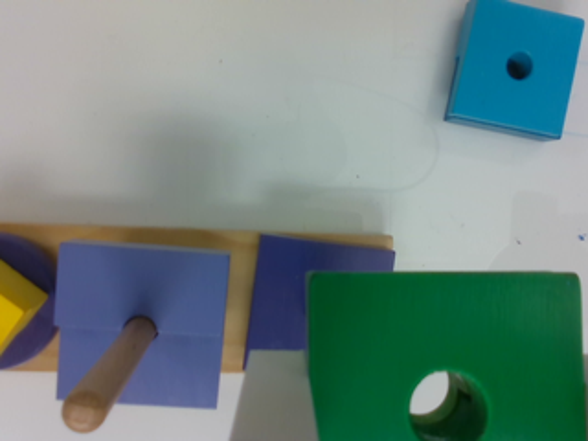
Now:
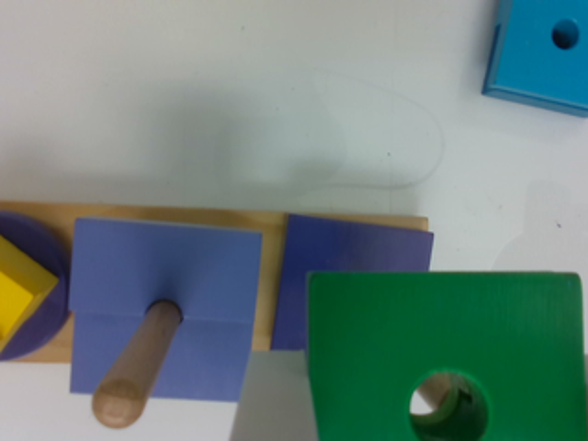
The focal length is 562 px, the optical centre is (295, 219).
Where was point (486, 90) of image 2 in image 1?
[447, 118]
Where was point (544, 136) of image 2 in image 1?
[504, 160]
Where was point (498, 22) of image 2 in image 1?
[458, 55]
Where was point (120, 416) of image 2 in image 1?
[84, 422]
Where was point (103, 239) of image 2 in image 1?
[85, 262]
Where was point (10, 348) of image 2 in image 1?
[4, 358]
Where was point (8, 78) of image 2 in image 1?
[4, 109]
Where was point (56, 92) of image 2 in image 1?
[48, 122]
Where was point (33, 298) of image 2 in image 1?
[24, 314]
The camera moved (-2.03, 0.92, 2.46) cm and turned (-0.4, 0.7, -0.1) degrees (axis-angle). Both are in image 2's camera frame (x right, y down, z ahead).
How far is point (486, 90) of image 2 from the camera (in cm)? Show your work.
In image 1: (447, 118)
Lens distortion: small
With the camera's turn undone = (447, 118) rotated by (0.4, -0.7, 0.1) degrees = (440, 115)
Disparity in x = 440 - 486 = -46 px
Pixels from centre = 440 - 295 = 145 px
Depth = (focal length × move right - pixels from centre × move ahead) / disparity = (562 × (-2.03) - 145 × 2.46) / (-46) = (-1140.86 - 356.7) / (-46) = -1497.56 / (-46) = 32.6 cm
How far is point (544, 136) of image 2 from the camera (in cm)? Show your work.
In image 1: (504, 160)
Lens distortion: small
With the camera's turn undone = (504, 160) rotated by (0.4, -0.7, 0.1) degrees = (496, 157)
Disparity in x = 496 - 544 = -48 px
Pixels from centre = 496 - 295 = 201 px
Depth = (focal length × move right - pixels from centre × move ahead) / disparity = (562 × (-2.03) - 201 × 2.46) / (-48) = (-1140.86 - 494.46) / (-48) = -1635.32 / (-48) = 34.1 cm
